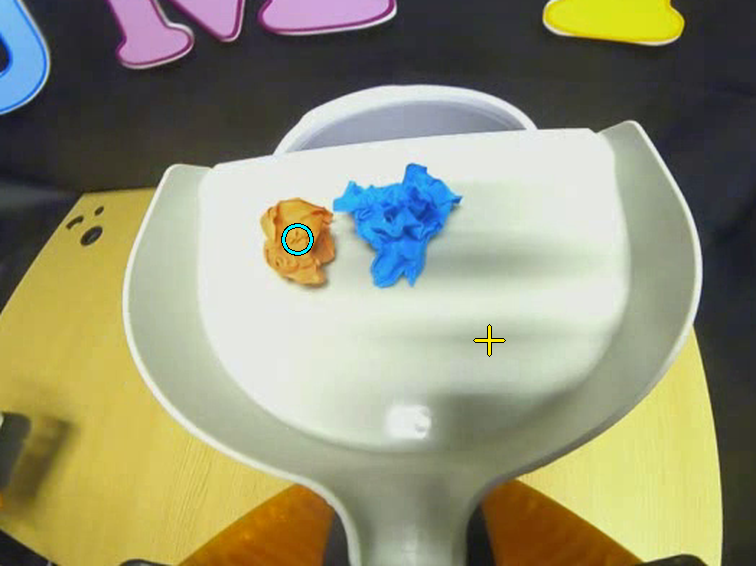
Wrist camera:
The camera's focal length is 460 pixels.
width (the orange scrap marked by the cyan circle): 1.1 inches.
